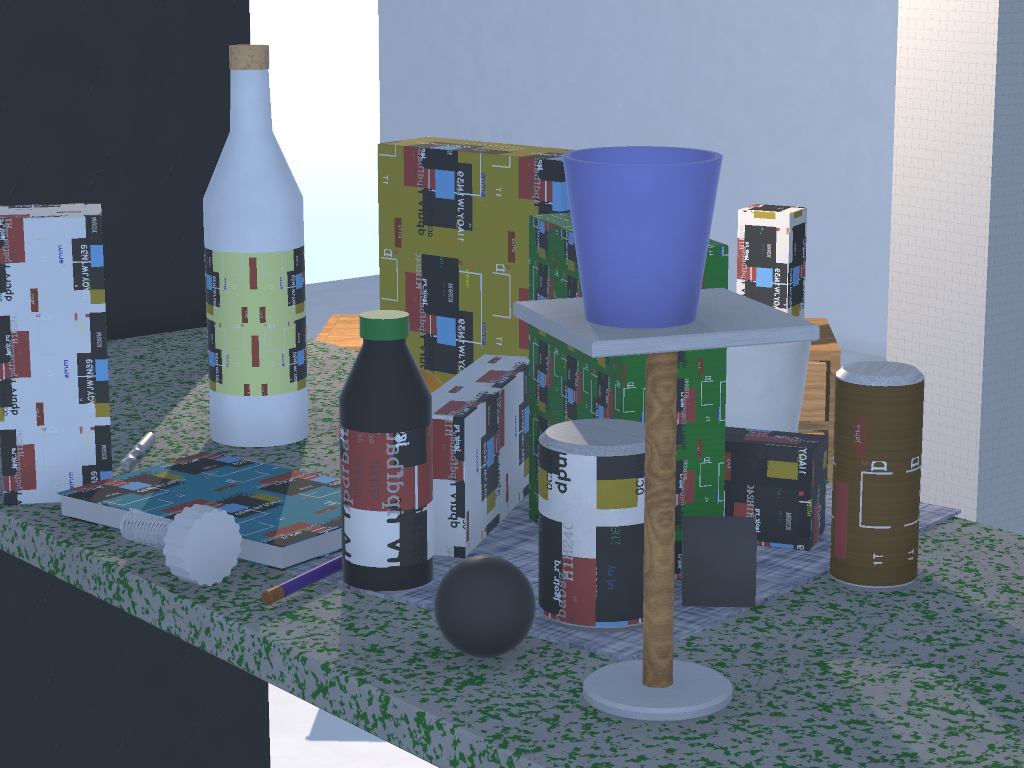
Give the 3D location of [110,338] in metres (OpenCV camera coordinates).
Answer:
(-0.377, -0.043, 2.125)

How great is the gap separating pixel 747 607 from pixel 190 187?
0.980 m

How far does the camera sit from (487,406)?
1.465 metres

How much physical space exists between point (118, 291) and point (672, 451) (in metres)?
1.068

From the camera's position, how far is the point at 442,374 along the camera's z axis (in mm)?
1733

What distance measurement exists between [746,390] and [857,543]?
19.7cm

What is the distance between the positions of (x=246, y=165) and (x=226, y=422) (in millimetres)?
197

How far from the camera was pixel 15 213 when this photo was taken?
1547 mm

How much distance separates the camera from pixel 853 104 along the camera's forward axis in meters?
5.756

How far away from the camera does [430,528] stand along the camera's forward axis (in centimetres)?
138.0

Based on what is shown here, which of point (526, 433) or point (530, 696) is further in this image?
point (526, 433)

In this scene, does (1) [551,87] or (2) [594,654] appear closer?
(2) [594,654]

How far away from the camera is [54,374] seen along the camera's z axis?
1.552m

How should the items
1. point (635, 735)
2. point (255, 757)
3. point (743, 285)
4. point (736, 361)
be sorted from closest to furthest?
point (635, 735) → point (736, 361) → point (255, 757) → point (743, 285)

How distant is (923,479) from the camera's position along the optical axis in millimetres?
3098

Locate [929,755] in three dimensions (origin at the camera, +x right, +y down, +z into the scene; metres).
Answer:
(0.206, 0.184, 1.117)

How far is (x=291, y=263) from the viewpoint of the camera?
1.709m
